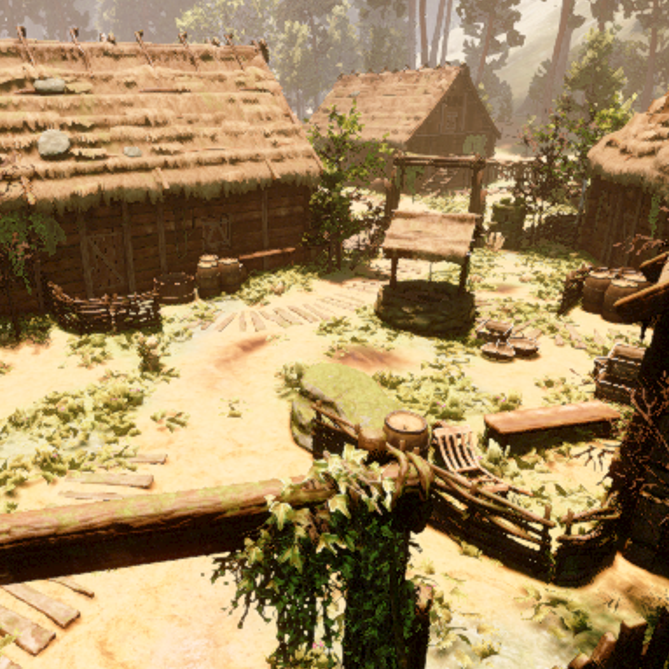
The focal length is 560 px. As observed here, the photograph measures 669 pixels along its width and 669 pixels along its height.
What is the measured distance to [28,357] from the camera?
12929 mm

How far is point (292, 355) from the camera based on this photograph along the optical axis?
13.4m

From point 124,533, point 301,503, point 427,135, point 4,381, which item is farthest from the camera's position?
point 427,135

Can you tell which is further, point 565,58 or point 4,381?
point 565,58

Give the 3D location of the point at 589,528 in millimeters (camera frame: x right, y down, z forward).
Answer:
(3460, 2693, 8613)

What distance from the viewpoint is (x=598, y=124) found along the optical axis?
2321cm

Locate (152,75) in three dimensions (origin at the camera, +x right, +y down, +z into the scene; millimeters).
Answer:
(-6308, -8934, 18218)

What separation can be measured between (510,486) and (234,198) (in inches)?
541

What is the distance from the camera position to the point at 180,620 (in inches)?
269

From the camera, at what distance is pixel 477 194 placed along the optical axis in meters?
23.6

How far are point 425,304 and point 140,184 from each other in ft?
30.1

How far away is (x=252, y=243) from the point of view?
785 inches

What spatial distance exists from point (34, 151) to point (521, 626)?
1616 centimetres

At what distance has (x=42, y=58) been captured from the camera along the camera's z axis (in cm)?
1651

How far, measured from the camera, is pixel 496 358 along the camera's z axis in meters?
13.8

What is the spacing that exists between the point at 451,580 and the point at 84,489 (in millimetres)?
5645

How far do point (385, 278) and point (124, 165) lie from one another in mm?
9455

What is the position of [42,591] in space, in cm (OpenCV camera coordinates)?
(-379, 332, 682)

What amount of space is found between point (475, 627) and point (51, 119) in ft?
54.5

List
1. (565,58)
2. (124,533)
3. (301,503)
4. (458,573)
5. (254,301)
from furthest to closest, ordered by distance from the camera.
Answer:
(565,58), (254,301), (458,573), (301,503), (124,533)

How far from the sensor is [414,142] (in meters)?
37.4

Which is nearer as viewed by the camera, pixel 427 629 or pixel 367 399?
pixel 427 629

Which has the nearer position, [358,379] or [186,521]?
[186,521]
